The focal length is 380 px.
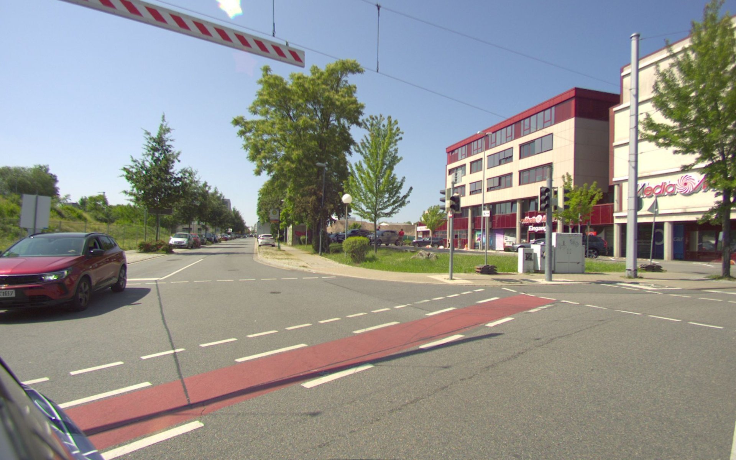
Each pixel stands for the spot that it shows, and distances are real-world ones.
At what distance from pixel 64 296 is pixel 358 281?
7946 millimetres

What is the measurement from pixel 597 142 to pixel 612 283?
38.1 meters

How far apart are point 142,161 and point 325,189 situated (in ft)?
46.0

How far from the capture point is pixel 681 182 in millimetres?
32376

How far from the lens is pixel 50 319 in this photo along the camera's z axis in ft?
23.5

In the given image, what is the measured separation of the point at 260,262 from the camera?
21.6m

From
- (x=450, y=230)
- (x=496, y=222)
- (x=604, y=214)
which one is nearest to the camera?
(x=604, y=214)

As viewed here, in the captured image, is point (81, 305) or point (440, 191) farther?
point (440, 191)

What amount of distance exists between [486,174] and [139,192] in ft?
157

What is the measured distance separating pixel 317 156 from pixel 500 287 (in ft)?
65.2

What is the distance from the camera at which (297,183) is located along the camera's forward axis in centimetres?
2621

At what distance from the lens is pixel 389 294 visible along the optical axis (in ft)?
33.5

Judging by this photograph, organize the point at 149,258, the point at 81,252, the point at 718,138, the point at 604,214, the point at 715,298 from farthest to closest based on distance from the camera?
the point at 604,214
the point at 149,258
the point at 718,138
the point at 715,298
the point at 81,252

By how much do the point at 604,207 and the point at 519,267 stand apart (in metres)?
31.4

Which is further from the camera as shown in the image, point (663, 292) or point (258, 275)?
point (258, 275)

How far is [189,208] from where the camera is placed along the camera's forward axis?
42892 mm

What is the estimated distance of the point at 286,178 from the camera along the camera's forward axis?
28420 millimetres

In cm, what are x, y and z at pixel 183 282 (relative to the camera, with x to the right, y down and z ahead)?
(-588, 172, 1259)

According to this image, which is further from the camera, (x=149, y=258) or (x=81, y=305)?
(x=149, y=258)

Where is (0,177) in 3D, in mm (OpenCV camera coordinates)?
(-74540, -10255, 78806)

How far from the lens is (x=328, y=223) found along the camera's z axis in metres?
26.2

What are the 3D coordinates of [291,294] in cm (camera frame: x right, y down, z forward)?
(-189, 171, 1018)

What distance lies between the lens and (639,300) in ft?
31.4
